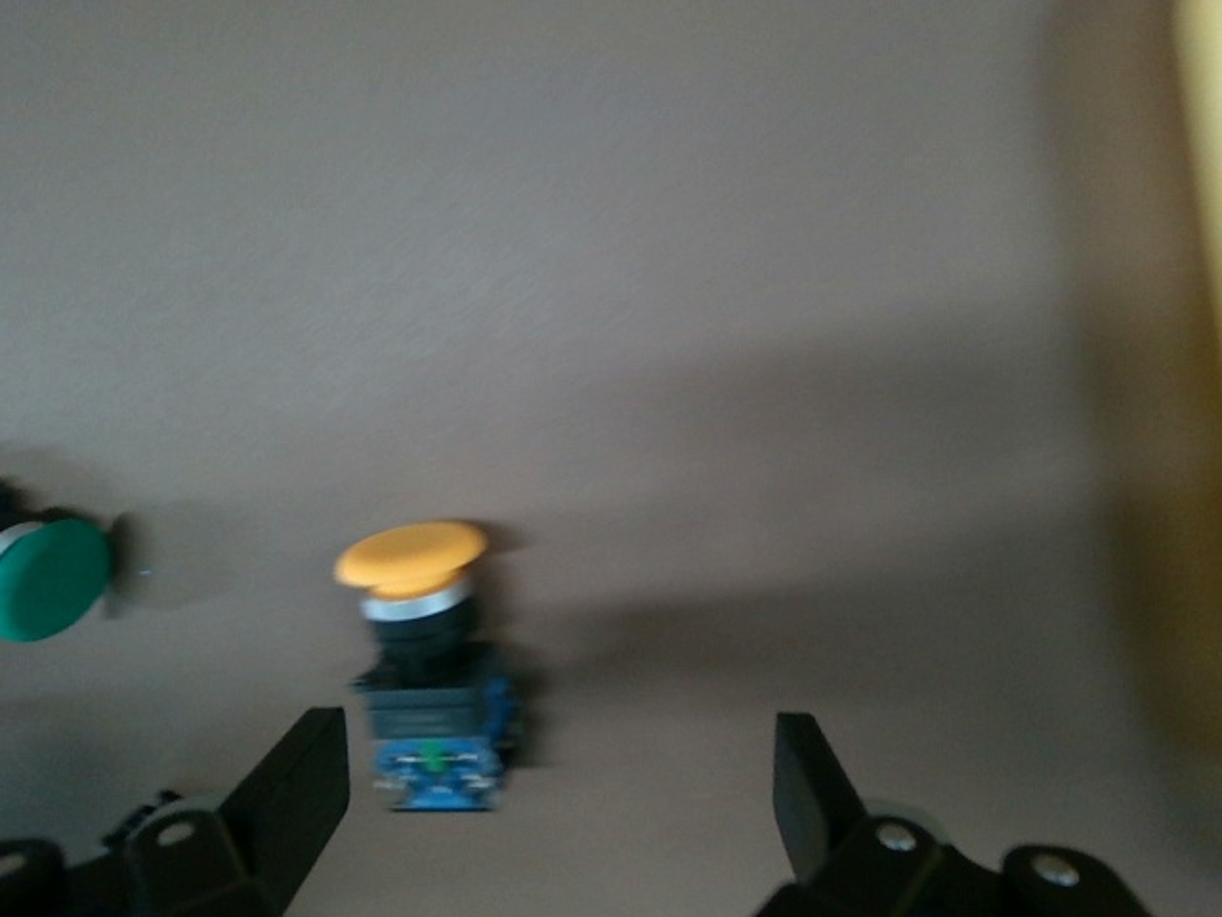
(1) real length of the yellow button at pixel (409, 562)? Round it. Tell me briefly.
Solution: Around 4 centimetres, longest side.
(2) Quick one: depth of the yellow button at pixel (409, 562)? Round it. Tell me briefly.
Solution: The camera is 19 centimetres from the yellow button at pixel (409, 562).
